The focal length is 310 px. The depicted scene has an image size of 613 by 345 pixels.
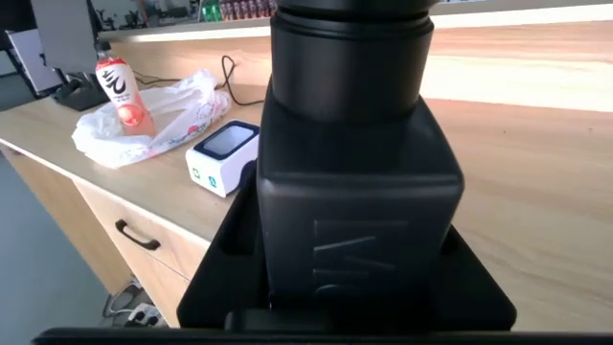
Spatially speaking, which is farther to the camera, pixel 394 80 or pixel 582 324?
pixel 582 324

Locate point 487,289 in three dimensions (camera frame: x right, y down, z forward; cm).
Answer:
(4.2, 2.7, 7.1)

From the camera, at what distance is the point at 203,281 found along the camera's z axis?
0.07 meters

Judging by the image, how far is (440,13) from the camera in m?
0.48

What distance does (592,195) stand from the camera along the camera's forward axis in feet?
1.20

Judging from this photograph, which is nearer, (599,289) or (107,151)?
(599,289)

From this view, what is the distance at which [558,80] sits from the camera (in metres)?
0.51

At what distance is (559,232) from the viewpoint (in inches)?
13.00

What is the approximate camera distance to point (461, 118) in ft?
1.83

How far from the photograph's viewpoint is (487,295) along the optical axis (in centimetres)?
7.0

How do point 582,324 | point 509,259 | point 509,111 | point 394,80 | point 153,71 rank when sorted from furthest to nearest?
1. point 153,71
2. point 509,111
3. point 509,259
4. point 582,324
5. point 394,80

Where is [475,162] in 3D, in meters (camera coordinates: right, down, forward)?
(0.250, -0.017, 0.449)

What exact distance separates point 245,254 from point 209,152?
1.329 feet

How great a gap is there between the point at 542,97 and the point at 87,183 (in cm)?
84.1

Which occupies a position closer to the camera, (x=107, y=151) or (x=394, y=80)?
(x=394, y=80)

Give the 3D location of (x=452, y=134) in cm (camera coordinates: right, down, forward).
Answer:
(25.1, -6.7, 52.1)

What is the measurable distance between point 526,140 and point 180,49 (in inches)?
38.65

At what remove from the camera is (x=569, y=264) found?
299 millimetres

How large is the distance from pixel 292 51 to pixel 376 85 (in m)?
0.02

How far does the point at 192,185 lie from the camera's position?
0.51 m

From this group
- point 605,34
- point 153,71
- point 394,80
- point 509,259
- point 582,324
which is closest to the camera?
point 394,80

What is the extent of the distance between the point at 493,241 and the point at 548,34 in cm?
37.2

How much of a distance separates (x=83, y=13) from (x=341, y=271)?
1.08 meters
